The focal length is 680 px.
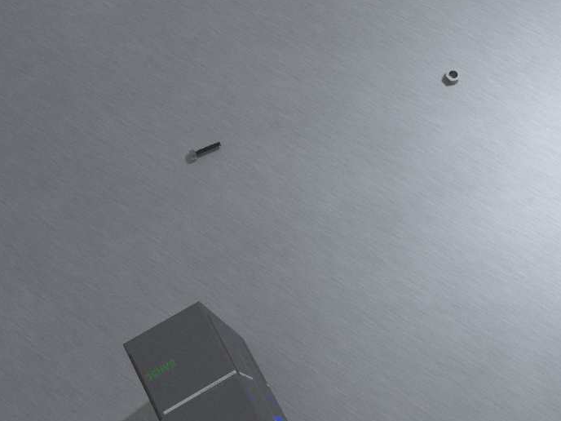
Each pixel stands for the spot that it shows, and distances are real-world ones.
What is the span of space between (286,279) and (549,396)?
0.183 metres

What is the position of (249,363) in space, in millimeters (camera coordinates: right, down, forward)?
(-17, 85, 382)

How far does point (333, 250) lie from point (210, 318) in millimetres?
169

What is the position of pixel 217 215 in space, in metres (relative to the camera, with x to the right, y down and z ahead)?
(-0.044, 0.004, 0.475)

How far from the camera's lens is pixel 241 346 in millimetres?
398

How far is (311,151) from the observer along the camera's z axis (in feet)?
1.588

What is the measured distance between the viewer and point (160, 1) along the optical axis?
52.8 cm

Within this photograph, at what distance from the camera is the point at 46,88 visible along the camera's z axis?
0.514m

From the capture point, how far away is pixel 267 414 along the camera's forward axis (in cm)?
31.9

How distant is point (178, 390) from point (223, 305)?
16.9 centimetres

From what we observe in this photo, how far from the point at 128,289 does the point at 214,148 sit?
4.52 inches

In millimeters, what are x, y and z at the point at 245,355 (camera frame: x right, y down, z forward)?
(-20, 83, 391)

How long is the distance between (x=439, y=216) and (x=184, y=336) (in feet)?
0.758

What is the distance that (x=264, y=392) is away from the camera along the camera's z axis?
14.77 inches

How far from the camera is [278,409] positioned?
1.331ft

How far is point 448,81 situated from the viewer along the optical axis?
490mm

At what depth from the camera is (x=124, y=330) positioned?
0.457 metres
